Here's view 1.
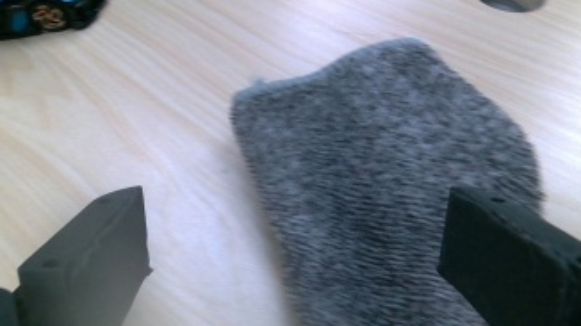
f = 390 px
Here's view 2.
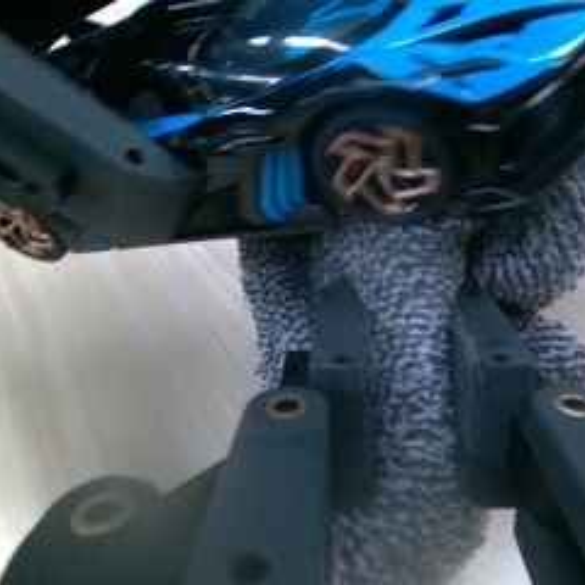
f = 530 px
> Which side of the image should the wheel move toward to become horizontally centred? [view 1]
right
